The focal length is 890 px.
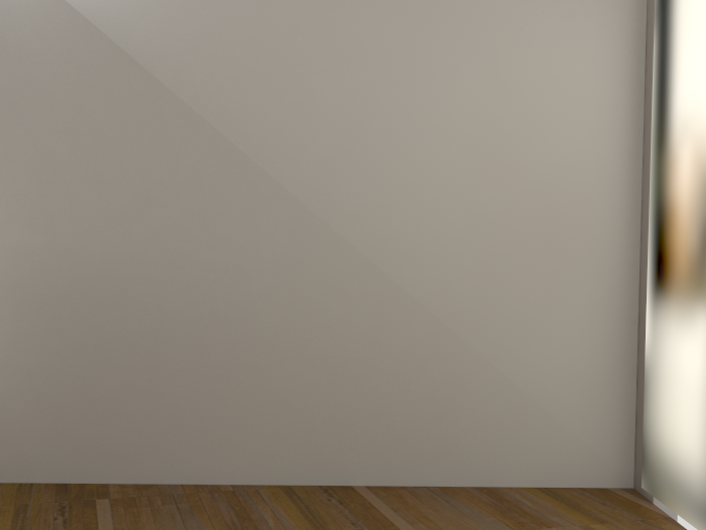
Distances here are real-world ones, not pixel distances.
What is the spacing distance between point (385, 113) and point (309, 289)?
36.8 inches

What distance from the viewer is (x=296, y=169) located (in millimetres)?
4350

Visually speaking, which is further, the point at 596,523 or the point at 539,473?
the point at 539,473

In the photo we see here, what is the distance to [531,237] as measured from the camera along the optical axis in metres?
4.41

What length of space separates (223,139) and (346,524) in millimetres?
1895

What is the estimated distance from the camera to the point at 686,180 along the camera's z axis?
386 centimetres

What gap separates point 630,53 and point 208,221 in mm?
2215

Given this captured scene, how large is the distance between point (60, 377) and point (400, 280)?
173cm

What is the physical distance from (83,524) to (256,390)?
1041mm

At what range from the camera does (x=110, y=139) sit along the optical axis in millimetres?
4305

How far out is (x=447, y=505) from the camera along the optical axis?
4113 millimetres

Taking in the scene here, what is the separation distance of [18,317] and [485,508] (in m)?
2.40

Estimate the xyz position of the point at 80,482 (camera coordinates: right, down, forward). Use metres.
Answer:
(-1.34, 1.07, 4.35)

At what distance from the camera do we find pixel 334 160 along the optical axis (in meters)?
4.36

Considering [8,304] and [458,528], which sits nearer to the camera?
[458,528]

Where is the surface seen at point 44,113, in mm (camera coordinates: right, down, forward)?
(-1490, -732, 4288)

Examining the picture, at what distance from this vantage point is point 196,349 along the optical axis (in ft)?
14.3

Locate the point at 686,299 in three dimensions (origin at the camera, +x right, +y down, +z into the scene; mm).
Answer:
(1416, 148, 3834)

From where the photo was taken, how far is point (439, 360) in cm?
441

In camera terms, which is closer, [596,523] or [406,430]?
[596,523]

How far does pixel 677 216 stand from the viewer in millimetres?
3943
